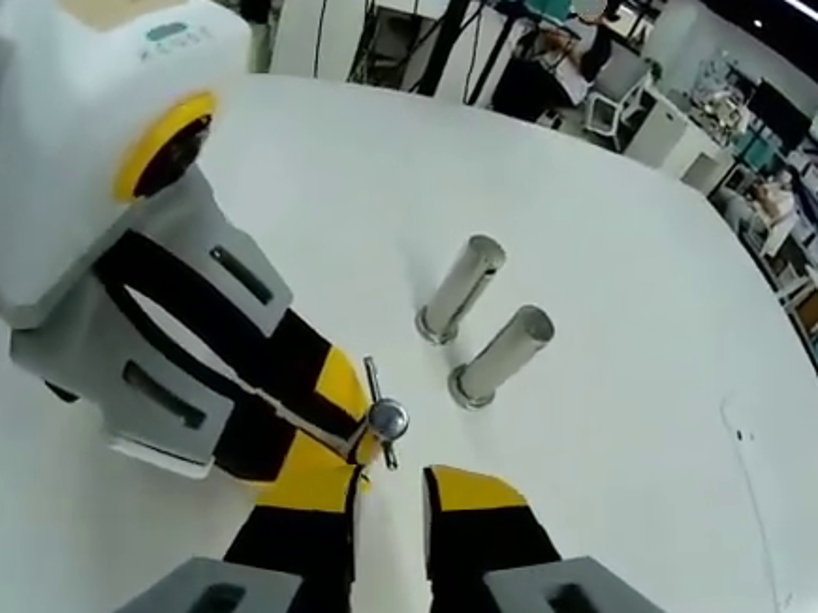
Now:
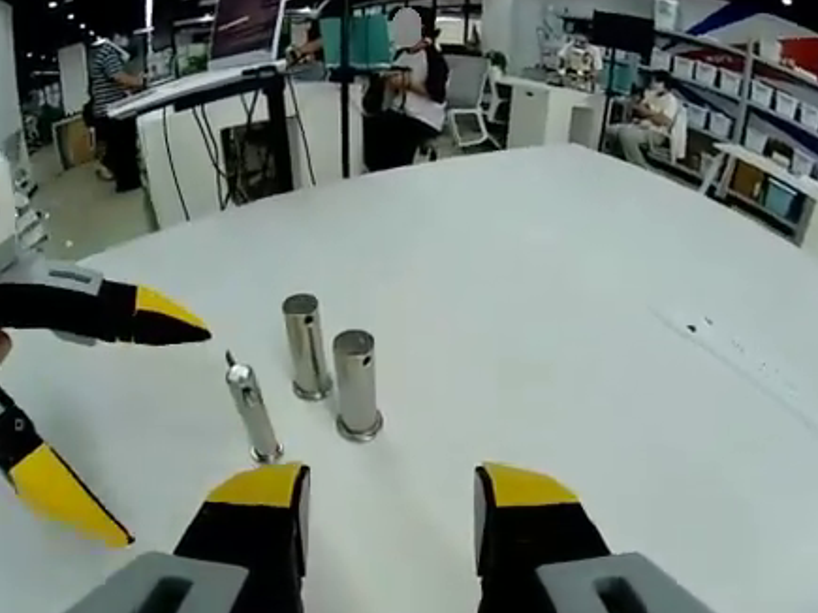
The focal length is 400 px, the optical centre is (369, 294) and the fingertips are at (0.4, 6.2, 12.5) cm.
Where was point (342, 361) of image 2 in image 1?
[515, 335]
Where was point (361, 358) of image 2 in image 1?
[537, 343]
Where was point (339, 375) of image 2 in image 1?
[497, 342]
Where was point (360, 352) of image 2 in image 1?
[539, 337]
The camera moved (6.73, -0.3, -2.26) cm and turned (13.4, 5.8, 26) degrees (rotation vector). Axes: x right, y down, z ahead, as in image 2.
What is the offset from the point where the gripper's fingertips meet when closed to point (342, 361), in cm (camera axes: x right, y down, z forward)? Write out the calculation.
In image 1: (515, 335)
Lens distortion: small
With the camera's turn undone = (515, 335) rotated by (-13.4, -5.8, -26) degrees = (500, 366)
Shift in x = 500 - 342 = 158 px
Pixels from centre = 500 - 369 = 131 px
Depth = (focal length × move right - pixels from centre × move ahead) / shift = (400 × 6.73 - 131 × (-2.26)) / 158 = (2692 - (-296.06)) / 158 = 2988.06 / 158 = 18.9 cm
Right of the camera = (x - centre x) × depth / focal length = (342 - 369) × 18.9 / 400 = -1.3 cm
Down from the camera = (y - centre y) × depth / focal length = (361 - 294) × 18.9 / 400 = 3.2 cm
From the fingertips = (right, down, depth) - fingertips = (-1.3, 3.2, 18.9) - (0.4, 6.2, 12.5) = (-1.7, -3.0, 6.4) cm
Between the fingers? no
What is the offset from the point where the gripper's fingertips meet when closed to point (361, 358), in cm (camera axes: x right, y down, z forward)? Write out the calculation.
In image 1: (537, 343)
Lens distortion: small
With the camera's turn undone = (537, 343) rotated by (-13.4, -5.8, -26) degrees = (522, 364)
Shift in x = 522 - 361 = 161 px
Pixels from centre = 522 - 369 = 153 px
Depth = (focal length × move right - pixels from centre × move ahead) / shift = (400 × 6.73 - 153 × (-2.26)) / 161 = (2692 - (-345.78)) / 161 = 3037.78 / 161 = 18.9 cm
Right of the camera = (x - centre x) × depth / focal length = (361 - 369) × 18.9 / 400 = -0.4 cm
Down from the camera = (y - centre y) × depth / focal length = (358 - 294) × 18.9 / 400 = 3.0 cm
From the fingertips = (right, down, depth) - fingertips = (-0.4, 3.0, 18.9) - (0.4, 6.2, 12.5) = (-0.8, -3.2, 6.4) cm
Between the fingers? no
